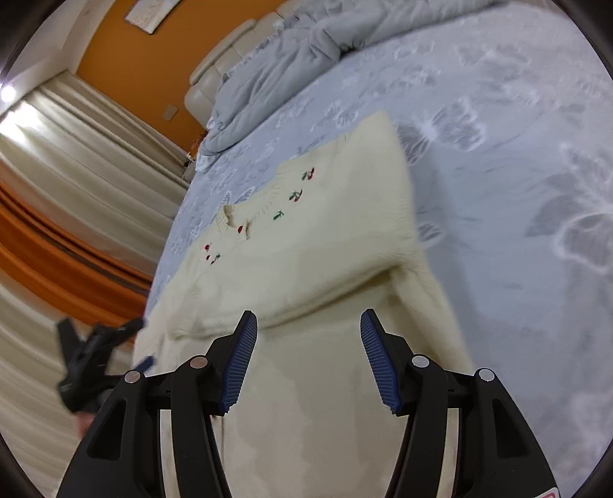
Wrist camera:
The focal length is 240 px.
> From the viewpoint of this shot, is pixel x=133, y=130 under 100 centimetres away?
no
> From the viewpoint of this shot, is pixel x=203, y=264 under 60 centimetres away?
yes
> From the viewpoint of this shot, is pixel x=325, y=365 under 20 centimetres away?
yes
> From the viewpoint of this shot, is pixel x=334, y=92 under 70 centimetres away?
yes
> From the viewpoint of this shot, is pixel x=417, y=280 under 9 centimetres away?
no
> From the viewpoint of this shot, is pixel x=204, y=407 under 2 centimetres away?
no
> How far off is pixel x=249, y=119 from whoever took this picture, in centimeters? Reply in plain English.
The image puts pixel x=249, y=119 at a depth of 67.4 centimetres.
